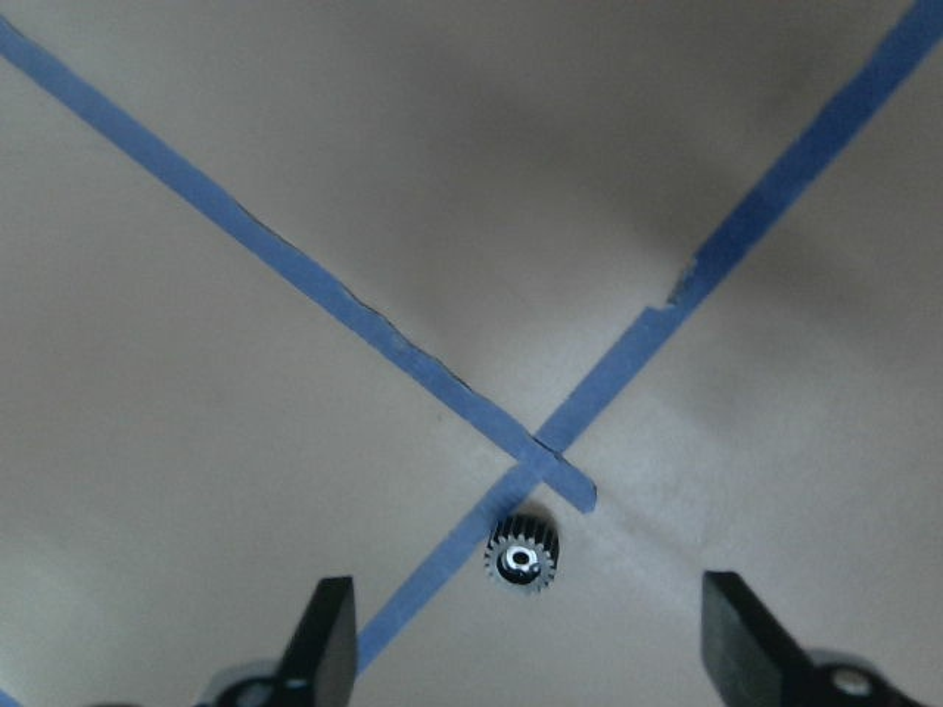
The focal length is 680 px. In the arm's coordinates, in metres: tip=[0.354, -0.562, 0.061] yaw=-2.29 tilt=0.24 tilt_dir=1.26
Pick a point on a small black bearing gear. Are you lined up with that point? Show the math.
Small black bearing gear: at (522, 553)
Spot straight below the gripper: (557, 492)
Error right in the picture: about -0.011 m
Error up in the picture: about -0.022 m
Picture right, in the arm's axes = (cos(yaw), sin(yaw)) = (cos(-2.29), sin(-2.29)) = (-0.659, -0.752)
Picture up, in the arm's axes = (-sin(yaw), cos(yaw)) = (0.752, -0.659)
Move = error right * picture right + error up * picture up = -0.011 * (-0.659, -0.752) + (-0.022) * (0.752, -0.659) = (-0.009, 0.023) m
New position = tip + move = (0.354, -0.562) + (-0.009, 0.023) = (0.345, -0.539) m
Distance to move = sqrt((-0.009)^2 + 0.023^2) = 0.025 m
Lined up (within 0.02 m)? 0.025 >= 0.02, so no
